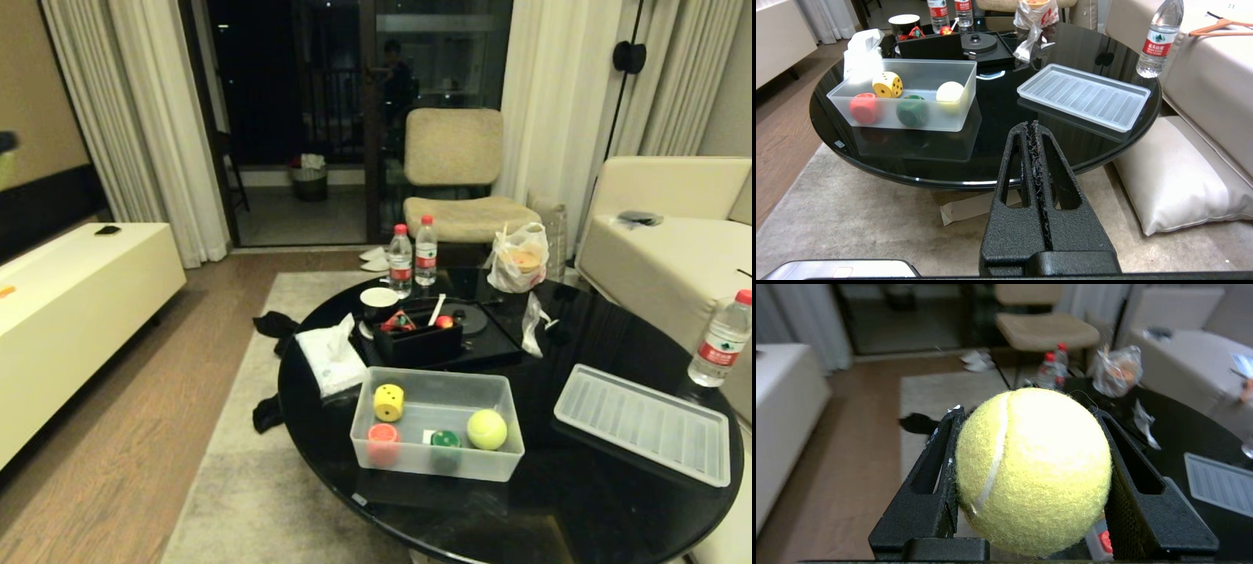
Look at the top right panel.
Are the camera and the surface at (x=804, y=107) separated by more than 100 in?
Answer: no
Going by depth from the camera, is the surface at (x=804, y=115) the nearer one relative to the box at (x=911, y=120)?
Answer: no
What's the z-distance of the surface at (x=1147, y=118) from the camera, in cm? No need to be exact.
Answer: That's 51 cm.
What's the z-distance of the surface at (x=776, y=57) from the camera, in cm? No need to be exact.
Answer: The depth is 139 cm.
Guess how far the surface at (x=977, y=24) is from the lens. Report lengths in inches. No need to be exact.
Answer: Close to 40 in.
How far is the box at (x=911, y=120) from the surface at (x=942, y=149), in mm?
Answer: About 89 mm, straight-line.
